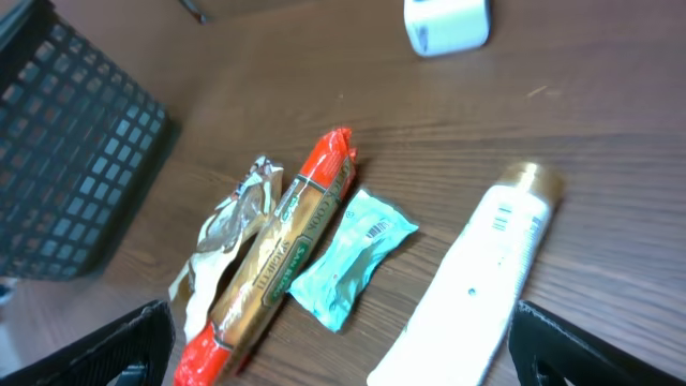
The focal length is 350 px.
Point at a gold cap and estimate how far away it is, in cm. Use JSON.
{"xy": [527, 176], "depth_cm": 26.6}
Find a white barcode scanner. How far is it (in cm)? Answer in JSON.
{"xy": [446, 23], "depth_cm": 38.3}
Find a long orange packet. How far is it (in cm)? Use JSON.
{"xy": [241, 314], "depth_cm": 34.3}
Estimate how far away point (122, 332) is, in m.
0.074
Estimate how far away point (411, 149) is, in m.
0.387
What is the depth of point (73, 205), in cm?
53.8
